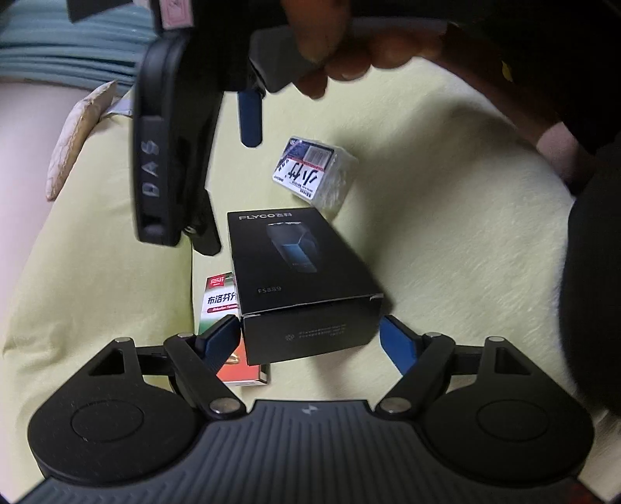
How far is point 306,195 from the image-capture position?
263mm

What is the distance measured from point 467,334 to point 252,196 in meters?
0.35

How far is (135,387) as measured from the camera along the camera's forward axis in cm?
6.1

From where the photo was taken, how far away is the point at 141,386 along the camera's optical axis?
0.06 meters

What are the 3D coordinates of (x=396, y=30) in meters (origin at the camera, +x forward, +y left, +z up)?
(0.091, -0.034, 0.092)

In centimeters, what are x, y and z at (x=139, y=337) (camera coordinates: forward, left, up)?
(49.1, 34.3, -16.4)

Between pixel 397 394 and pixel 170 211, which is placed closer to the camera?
pixel 397 394

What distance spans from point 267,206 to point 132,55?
6.606 feet

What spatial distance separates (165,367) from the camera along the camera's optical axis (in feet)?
0.30

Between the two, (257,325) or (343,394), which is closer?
(257,325)

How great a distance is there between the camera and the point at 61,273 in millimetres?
449

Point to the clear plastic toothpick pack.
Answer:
[316, 174]

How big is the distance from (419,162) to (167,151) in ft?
0.54

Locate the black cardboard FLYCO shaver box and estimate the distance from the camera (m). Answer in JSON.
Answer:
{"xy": [299, 267], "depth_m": 0.168}

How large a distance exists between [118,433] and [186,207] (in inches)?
3.72

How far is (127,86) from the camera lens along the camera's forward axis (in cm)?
151.0

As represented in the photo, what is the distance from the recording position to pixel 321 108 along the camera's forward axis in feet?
1.01

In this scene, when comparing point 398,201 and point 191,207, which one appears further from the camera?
point 398,201

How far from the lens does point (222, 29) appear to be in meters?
0.08

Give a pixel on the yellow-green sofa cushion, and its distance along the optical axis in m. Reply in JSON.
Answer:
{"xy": [446, 232], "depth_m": 0.166}
